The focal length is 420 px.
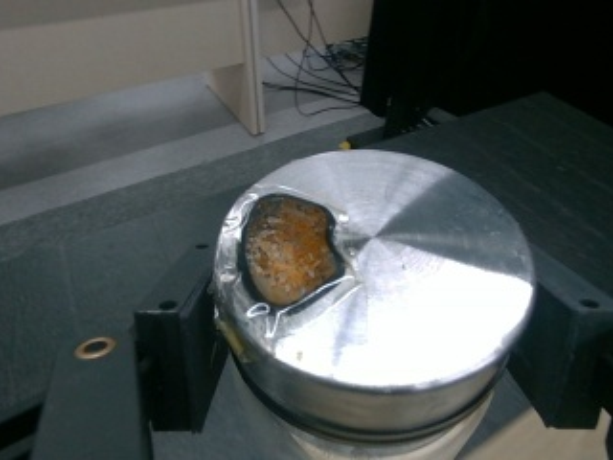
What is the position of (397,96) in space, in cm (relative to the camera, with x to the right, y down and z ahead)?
(26.2, -38.2, 118.1)

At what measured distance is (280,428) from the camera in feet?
0.252

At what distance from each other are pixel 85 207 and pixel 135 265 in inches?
49.19

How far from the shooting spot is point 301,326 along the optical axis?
0.067 metres

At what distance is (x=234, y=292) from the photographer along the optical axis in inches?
2.84

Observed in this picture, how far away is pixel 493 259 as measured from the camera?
74 mm

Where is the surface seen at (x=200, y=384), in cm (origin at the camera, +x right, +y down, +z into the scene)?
(-2.0, 3.0, 8.1)

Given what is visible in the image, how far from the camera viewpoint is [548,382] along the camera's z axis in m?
0.077

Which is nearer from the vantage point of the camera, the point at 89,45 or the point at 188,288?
the point at 188,288

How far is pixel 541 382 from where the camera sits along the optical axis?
8.0 cm

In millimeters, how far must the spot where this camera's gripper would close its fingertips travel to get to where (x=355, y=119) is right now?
1775

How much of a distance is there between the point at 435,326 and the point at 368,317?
0.036ft

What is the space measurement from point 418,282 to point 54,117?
2.110 meters

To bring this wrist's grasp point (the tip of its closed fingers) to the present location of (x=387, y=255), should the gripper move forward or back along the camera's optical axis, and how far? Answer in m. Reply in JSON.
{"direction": "back", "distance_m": 0.037}

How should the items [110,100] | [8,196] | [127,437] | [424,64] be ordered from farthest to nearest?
1. [110,100]
2. [8,196]
3. [424,64]
4. [127,437]

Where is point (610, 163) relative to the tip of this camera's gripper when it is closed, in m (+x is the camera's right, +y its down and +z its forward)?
(0.290, -0.074, 0.287)

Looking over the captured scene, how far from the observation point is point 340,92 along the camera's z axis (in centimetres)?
195.4

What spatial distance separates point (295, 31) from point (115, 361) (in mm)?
1613

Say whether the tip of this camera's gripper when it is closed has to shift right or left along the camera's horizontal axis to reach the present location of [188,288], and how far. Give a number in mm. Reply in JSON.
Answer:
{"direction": "left", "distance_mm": 37}

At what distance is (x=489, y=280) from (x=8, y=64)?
1434 millimetres

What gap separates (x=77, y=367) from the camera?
66mm

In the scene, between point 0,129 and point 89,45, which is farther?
point 0,129

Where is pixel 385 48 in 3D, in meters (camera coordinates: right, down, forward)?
(0.229, -0.517, 1.176)

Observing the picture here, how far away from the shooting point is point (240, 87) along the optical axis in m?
1.619

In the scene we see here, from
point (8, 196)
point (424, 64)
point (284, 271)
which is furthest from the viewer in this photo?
point (8, 196)

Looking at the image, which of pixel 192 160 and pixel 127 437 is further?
pixel 192 160

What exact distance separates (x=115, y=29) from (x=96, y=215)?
575 mm
